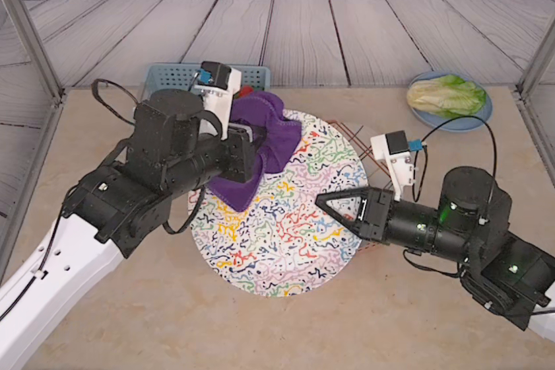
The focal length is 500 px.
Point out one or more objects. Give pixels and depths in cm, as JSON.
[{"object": "green lettuce head", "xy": [454, 96], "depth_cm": 113.1}]
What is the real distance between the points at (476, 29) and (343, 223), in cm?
73.0
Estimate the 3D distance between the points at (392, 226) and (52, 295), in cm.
38.4
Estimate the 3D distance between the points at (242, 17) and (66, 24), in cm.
40.1
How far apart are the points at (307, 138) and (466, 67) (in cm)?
71.7
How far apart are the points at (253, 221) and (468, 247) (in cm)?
27.4
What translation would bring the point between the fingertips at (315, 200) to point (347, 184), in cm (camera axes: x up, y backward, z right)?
2.2, 0.0, 4.3
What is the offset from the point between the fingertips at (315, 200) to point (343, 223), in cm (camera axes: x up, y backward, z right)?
-2.4, 3.5, 3.2
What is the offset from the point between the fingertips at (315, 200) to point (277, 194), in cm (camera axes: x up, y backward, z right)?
0.5, -1.9, -5.1
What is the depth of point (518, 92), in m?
1.261
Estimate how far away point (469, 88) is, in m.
1.161
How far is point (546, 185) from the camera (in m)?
1.067
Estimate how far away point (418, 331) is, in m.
0.859
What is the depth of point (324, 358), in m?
0.833
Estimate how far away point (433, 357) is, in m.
0.831
